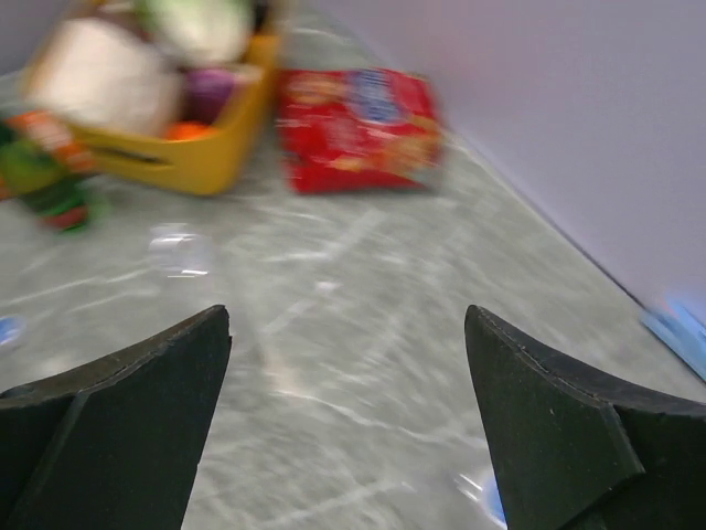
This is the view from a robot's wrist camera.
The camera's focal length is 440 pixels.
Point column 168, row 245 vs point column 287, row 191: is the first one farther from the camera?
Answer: No.
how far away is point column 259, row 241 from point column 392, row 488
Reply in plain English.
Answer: About 30.1 cm apart.
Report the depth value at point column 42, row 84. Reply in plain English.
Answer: Roughly 41.2 cm.
